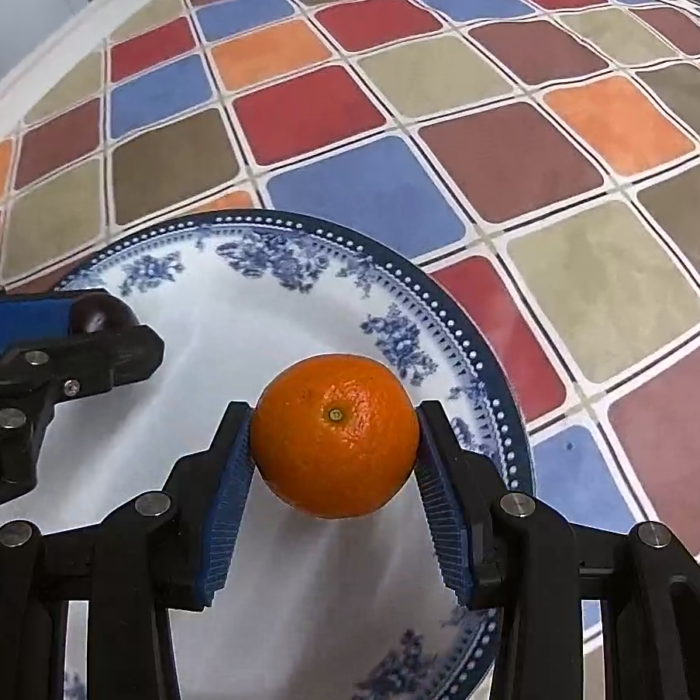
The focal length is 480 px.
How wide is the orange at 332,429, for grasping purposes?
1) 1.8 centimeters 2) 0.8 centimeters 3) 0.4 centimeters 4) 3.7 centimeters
4)
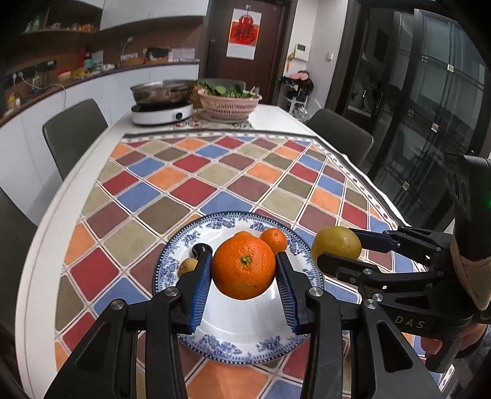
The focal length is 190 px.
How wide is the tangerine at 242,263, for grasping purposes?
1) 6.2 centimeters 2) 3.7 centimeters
2)
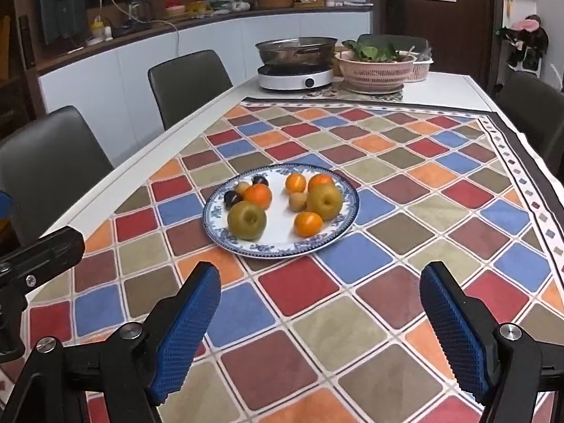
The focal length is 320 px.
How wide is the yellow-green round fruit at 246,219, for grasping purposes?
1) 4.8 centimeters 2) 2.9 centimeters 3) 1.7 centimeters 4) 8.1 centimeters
1)
